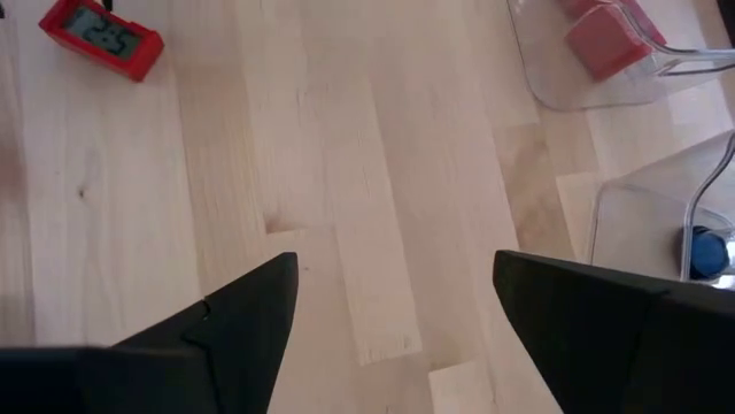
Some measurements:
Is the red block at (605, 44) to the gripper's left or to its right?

right

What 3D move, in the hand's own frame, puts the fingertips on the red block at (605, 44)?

189 mm to the right; 74 mm up; 241 mm forward

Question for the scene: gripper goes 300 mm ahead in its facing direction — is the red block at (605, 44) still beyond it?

no

